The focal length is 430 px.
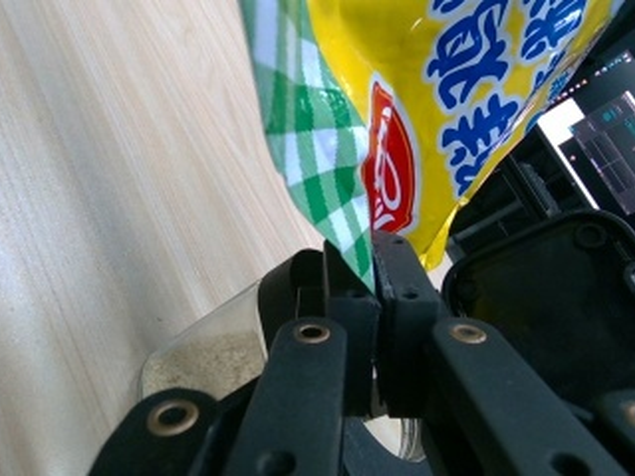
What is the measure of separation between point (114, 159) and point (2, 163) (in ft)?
0.16

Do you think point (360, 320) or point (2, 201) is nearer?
point (360, 320)

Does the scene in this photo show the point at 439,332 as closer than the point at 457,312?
Yes

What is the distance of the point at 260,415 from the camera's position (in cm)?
5.3

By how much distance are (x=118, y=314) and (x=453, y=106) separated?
0.462ft

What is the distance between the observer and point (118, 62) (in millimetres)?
246

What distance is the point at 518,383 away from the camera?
5.8 cm

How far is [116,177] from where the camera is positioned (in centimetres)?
20.0

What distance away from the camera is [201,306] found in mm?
201

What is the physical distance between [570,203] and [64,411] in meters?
1.85

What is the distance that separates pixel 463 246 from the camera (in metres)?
1.74

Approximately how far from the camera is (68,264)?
16.1 centimetres

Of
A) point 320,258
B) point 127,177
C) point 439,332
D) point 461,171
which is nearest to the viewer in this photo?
point 439,332

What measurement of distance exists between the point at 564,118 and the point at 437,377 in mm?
1795

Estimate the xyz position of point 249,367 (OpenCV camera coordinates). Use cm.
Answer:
(-1.5, 2.9, 9.8)

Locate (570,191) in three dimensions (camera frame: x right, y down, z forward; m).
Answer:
(0.968, -0.178, 1.624)

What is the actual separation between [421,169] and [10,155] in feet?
0.50

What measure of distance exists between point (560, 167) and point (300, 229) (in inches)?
62.44

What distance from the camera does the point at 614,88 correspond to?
1.49m

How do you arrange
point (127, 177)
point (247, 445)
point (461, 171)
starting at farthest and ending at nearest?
point (127, 177) → point (461, 171) → point (247, 445)

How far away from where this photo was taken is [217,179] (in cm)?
26.2

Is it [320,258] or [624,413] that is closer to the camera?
[624,413]

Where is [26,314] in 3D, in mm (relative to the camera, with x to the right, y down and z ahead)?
(-94, 25, 141)
